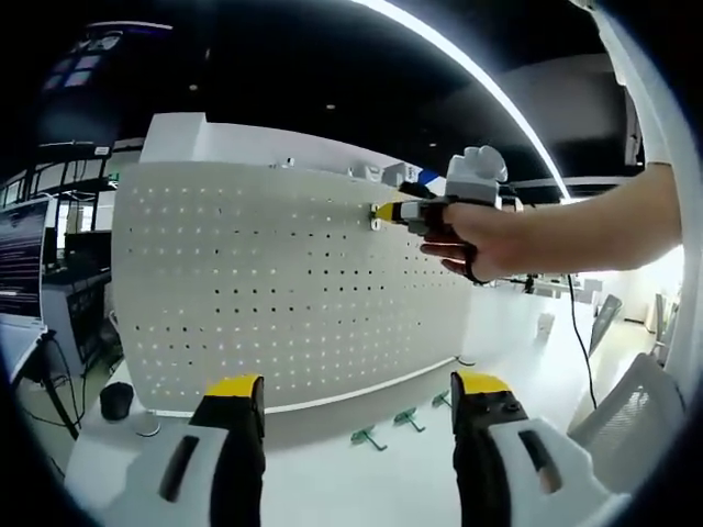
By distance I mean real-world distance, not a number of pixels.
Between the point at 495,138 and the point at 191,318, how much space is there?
12.621 feet

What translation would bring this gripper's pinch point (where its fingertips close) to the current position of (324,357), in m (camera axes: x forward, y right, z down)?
(0.224, -0.046, 0.091)

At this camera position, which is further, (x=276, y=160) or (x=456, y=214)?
(x=276, y=160)

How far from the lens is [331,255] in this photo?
0.336m

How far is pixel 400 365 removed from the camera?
43.6 cm

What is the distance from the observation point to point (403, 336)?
0.430 m

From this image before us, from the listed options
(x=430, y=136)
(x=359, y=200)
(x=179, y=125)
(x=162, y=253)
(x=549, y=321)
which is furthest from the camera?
(x=430, y=136)

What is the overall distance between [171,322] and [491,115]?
11.251 ft

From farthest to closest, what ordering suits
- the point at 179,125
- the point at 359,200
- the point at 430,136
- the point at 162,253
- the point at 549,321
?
the point at 430,136 → the point at 179,125 → the point at 549,321 → the point at 359,200 → the point at 162,253

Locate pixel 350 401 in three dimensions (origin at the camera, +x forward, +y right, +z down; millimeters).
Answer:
(365, -7, 236)

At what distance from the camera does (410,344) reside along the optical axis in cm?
44.3

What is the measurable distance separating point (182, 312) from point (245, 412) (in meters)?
0.248

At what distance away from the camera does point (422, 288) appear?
44.0 centimetres

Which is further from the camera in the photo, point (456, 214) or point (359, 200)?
point (359, 200)

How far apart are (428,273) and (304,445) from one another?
375 mm

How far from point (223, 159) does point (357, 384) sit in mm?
2830

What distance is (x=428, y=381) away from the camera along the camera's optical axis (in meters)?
0.434

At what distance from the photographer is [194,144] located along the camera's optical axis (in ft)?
6.077

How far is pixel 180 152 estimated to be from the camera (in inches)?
69.86

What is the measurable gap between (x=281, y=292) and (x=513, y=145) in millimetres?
4009

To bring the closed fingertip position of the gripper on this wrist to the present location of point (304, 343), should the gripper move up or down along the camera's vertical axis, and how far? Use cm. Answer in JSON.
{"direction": "down", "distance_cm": 6.1}

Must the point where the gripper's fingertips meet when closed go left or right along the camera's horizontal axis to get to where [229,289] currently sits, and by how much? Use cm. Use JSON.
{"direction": "left", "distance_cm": 16.0}

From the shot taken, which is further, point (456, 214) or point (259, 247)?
point (259, 247)

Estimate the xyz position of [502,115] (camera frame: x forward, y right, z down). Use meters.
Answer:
(2.074, 1.921, -1.985)

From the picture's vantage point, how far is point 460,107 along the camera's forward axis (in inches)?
82.76

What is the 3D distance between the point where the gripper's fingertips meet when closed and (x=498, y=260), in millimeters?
166

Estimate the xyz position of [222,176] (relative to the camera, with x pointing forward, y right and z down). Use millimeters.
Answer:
(246, -170, -118)
